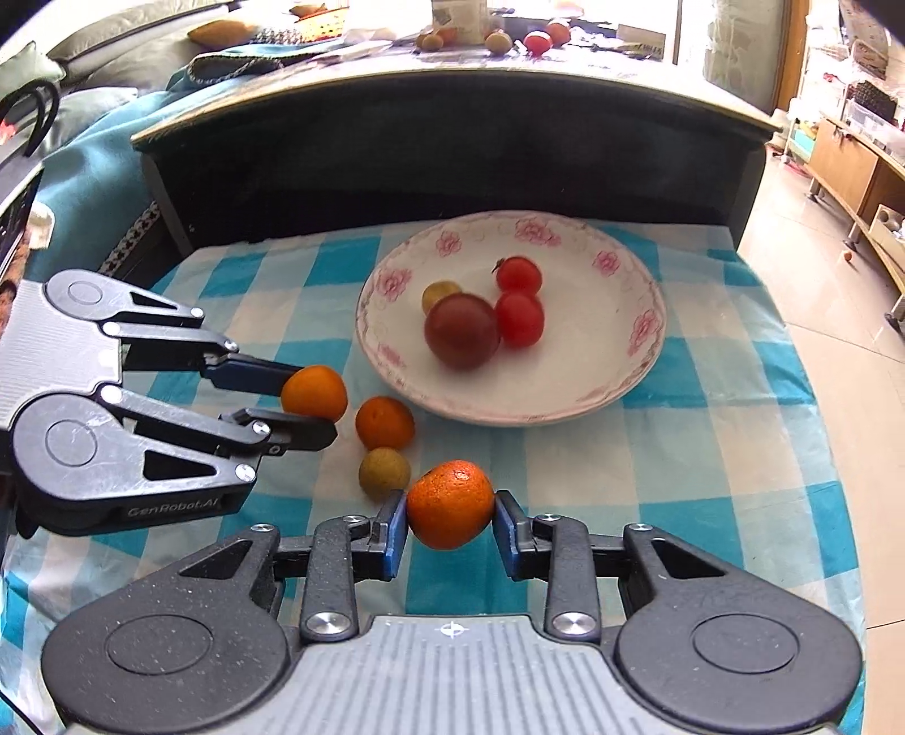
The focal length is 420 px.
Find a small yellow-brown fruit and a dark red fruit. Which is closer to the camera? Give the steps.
Small yellow-brown fruit: at (385, 472), depth ≈ 19.7 cm
Dark red fruit: at (461, 332), depth ≈ 21.8 cm
Comparison: 19.7 < 21.8
Answer: small yellow-brown fruit
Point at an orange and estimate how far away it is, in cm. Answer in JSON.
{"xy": [314, 392], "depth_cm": 18.6}
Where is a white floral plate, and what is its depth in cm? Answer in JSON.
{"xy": [623, 385], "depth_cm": 19.3}
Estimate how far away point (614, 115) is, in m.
0.240
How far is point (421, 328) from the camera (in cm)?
26.2
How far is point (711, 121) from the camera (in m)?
0.214
